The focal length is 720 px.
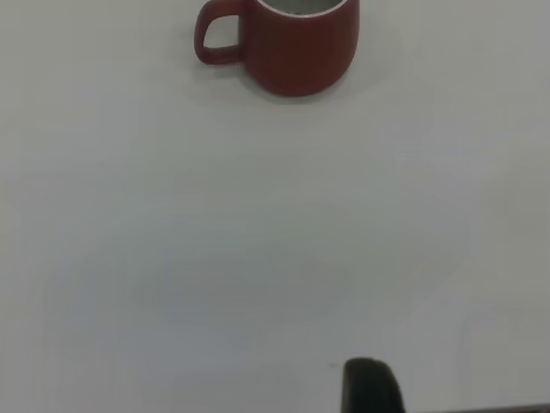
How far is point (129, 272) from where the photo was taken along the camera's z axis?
496mm

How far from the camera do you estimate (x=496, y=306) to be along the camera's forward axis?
0.490m

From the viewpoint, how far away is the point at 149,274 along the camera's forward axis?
0.495 m

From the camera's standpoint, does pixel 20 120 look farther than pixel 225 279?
Yes

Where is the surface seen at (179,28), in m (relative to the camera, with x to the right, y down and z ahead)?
(-0.078, -0.144, 0.594)

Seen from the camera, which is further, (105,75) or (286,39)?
(105,75)

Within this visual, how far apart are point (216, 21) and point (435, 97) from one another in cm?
18.6

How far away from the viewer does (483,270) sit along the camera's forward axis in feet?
1.647

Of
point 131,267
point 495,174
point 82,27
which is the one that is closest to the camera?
point 131,267

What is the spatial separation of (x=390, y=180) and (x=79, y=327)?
0.803 feet

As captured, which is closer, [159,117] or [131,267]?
[131,267]

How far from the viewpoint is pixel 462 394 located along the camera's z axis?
1.517 feet

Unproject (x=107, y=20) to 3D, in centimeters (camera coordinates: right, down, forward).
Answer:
(-13.7, -15.2, 59.7)

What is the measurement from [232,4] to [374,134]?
5.57 inches

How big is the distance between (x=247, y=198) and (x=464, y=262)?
160mm

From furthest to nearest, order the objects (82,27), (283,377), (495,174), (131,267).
(82,27) > (495,174) > (131,267) > (283,377)

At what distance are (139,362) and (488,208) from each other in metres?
0.268

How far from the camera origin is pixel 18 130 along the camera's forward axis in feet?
1.795

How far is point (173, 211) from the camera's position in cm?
51.8

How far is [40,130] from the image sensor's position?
0.547m

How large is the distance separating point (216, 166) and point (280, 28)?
0.108m

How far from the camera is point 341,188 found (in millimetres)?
529

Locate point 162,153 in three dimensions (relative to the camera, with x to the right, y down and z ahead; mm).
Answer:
(-84, -40, 540)
